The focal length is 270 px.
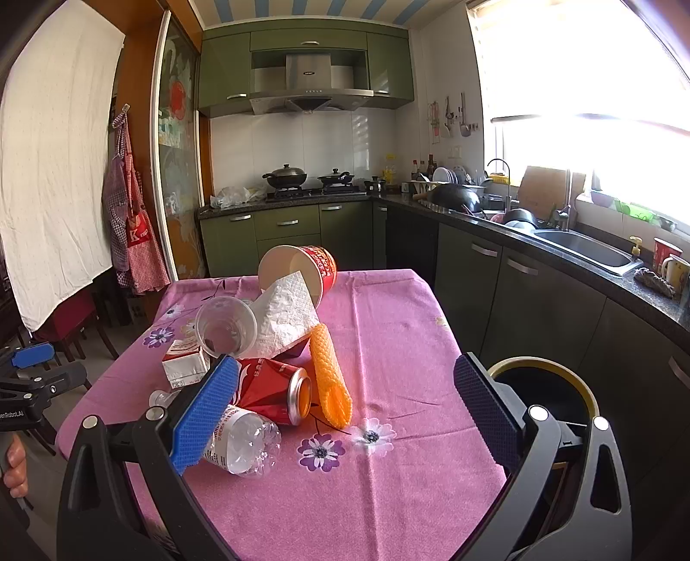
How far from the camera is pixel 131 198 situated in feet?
3.206

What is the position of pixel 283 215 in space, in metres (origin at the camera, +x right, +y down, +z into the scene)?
(-0.416, -0.477, 1.775)

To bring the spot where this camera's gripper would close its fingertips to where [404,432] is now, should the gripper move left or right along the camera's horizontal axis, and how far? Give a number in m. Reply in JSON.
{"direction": "right", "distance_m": 0.059}

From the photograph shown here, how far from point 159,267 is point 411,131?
2.133m

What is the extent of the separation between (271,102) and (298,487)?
2156 mm

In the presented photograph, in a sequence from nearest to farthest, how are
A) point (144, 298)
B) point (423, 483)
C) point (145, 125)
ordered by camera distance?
point (423, 483) → point (145, 125) → point (144, 298)

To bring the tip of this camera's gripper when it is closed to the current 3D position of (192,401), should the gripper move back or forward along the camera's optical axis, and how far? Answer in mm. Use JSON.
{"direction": "back", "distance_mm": 56}

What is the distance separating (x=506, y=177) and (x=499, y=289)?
825 millimetres

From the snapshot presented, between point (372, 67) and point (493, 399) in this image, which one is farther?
point (372, 67)

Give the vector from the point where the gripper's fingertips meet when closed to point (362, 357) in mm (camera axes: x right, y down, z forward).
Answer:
(24, 59, 213)

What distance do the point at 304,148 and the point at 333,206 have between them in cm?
71.6

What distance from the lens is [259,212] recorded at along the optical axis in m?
1.730

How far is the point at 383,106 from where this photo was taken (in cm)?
200.8

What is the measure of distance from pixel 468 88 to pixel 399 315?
1734mm

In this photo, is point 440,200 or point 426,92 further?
point 426,92

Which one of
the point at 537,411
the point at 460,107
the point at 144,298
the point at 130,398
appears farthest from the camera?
the point at 460,107

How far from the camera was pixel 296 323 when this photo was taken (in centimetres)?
33.2

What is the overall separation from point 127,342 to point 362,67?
2.868m

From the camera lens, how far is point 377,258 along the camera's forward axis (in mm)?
1947

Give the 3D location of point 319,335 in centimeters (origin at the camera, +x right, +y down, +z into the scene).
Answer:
(-2.8, 6.0, 31.2)

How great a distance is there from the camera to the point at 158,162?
968 millimetres

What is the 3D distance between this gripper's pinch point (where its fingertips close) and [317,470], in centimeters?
14.4

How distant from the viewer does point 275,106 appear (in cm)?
173.5

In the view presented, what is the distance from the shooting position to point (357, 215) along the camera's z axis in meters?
1.888

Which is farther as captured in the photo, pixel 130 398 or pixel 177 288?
pixel 177 288

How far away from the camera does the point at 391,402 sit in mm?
266

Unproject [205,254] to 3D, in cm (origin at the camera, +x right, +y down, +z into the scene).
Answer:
(-99.3, -22.0, 174.3)
